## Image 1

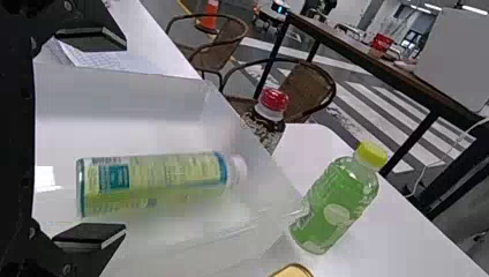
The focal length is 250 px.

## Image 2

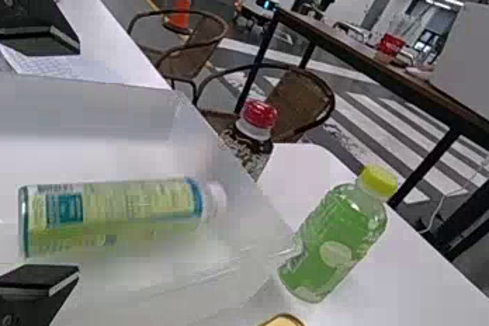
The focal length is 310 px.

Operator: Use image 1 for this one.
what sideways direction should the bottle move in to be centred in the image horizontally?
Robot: Left
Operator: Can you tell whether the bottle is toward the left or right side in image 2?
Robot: Right
